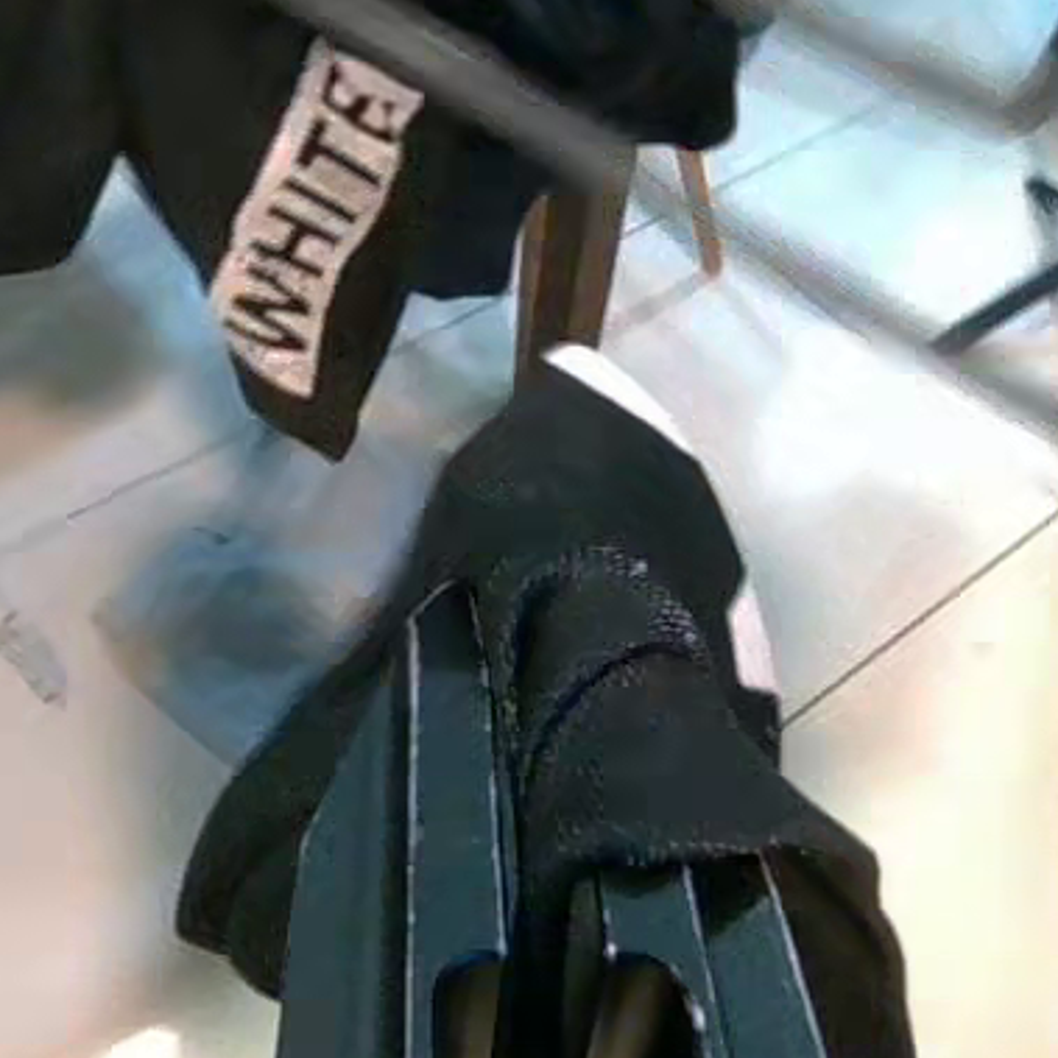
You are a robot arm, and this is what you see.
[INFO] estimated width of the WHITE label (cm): 5.1
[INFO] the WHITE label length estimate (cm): 13.9
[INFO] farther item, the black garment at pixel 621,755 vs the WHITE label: WHITE label
